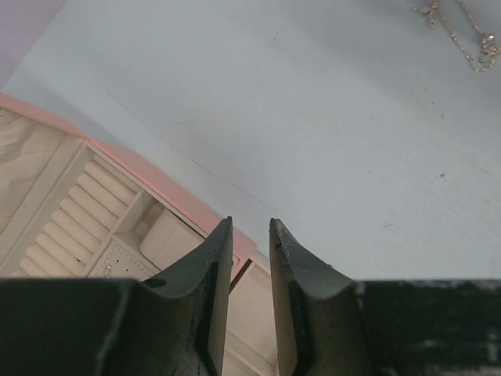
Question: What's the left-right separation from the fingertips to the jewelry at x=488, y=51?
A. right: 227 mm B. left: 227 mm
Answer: A

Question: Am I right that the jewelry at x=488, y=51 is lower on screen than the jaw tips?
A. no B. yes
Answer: A

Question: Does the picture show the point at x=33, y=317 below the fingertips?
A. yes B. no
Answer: A

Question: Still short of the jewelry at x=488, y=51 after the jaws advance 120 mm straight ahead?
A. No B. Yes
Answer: B

